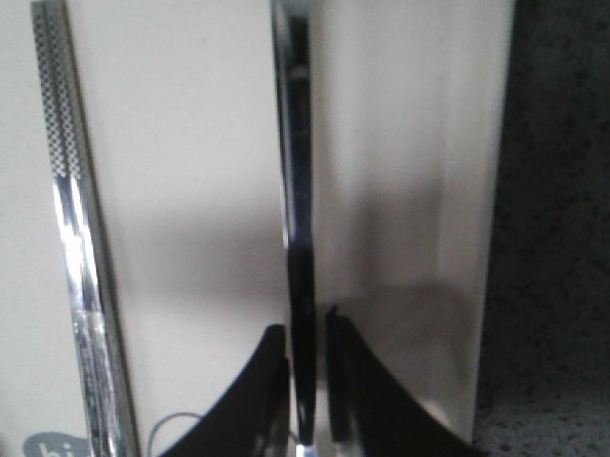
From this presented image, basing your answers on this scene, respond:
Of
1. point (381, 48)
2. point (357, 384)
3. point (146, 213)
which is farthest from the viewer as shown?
point (146, 213)

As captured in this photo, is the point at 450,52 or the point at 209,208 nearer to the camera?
the point at 450,52

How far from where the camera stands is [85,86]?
12.1 centimetres

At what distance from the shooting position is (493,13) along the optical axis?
0.101 metres

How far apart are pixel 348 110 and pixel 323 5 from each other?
2.2cm

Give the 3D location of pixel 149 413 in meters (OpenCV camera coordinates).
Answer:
(-0.044, 0.053, 0.145)

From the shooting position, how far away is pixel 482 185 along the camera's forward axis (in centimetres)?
11.2

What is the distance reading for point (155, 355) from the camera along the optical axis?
139mm

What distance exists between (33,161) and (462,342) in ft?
0.381

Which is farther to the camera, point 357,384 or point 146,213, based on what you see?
point 146,213

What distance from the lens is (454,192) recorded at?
0.369 feet

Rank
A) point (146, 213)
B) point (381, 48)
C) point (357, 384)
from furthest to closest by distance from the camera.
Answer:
point (146, 213), point (381, 48), point (357, 384)

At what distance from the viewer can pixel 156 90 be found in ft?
0.388

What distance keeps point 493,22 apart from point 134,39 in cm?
7.8

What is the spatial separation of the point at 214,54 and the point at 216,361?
0.078 meters

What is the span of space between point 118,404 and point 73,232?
5.1cm

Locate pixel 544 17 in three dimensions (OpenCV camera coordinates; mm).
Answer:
(48, -42, 102)

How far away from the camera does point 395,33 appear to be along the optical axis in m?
0.106

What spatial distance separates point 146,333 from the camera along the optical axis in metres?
0.138

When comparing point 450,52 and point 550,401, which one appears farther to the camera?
point 550,401

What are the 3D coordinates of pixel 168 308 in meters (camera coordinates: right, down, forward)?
(-0.036, 0.021, 0.134)

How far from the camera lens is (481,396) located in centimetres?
12.7

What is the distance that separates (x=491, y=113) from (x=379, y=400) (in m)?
0.064
